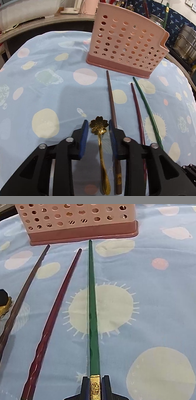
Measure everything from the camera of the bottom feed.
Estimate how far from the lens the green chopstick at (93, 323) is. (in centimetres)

15.5

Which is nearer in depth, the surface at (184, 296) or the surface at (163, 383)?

surface at (163, 383)

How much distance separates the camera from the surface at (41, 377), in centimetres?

12.9

